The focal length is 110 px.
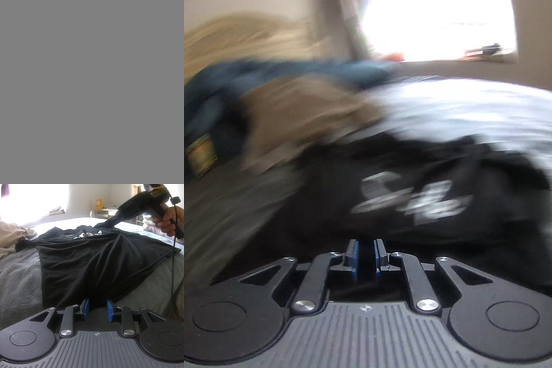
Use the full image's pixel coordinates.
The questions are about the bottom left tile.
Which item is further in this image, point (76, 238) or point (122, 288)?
point (76, 238)

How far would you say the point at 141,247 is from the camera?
286 mm

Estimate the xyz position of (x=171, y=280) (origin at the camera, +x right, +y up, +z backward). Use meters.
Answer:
(0.203, -0.012, -0.214)

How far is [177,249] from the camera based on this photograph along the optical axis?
289mm

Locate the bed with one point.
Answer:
(12,283)

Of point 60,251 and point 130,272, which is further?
point 60,251

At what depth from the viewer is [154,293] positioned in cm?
18.3

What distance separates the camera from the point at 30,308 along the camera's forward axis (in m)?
0.14

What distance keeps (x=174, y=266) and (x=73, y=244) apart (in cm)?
30.8

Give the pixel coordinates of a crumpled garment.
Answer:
(2, 237)

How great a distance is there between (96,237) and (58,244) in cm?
13.9

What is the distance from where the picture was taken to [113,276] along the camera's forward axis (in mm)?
185

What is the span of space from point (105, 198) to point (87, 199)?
1.671ft

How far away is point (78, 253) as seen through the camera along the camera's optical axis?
244 mm

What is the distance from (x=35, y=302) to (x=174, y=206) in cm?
35.2

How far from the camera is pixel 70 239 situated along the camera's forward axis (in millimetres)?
353

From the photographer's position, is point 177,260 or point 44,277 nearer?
point 44,277

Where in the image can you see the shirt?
(91, 263)

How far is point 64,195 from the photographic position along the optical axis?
181.1cm

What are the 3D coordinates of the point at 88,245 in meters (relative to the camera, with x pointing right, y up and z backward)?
(-0.009, 0.087, -0.295)

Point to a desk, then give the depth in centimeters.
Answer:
(105, 212), 197.1 centimeters
